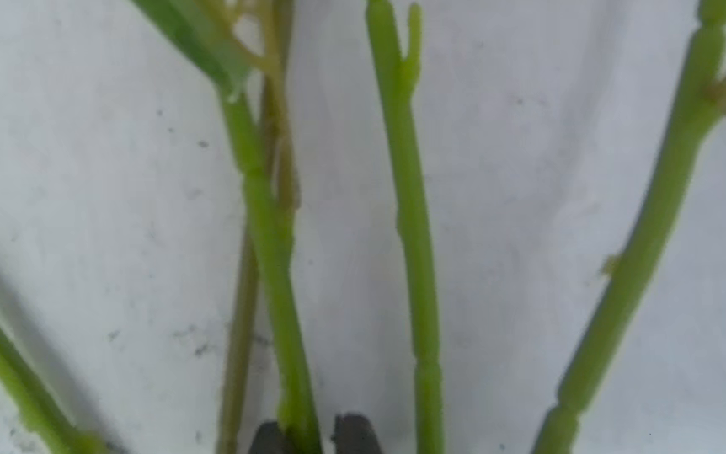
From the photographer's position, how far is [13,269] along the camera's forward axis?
0.10 metres

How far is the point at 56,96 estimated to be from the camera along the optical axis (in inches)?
3.84

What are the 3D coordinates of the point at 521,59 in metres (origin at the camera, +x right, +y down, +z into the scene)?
(0.027, -0.028, 0.100)

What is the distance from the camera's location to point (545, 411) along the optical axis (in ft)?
0.37

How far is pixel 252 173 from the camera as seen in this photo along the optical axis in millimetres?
98

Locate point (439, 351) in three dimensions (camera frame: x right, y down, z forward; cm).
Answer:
(1.3, 2.0, 10.9)

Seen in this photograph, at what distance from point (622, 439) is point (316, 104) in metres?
0.08

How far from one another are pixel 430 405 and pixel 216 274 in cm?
4.4

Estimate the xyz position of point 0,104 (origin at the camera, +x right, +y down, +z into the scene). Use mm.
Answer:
(-67, -21, 97)

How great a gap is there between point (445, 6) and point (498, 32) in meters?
0.01

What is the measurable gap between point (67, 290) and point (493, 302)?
0.256 feet

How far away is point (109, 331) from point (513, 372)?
74mm

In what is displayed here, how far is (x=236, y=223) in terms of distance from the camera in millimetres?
103

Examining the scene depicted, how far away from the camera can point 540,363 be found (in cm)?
11.0

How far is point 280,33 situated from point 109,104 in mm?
34

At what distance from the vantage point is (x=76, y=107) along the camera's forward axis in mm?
98

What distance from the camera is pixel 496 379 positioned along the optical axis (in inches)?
4.34

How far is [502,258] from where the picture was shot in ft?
0.35
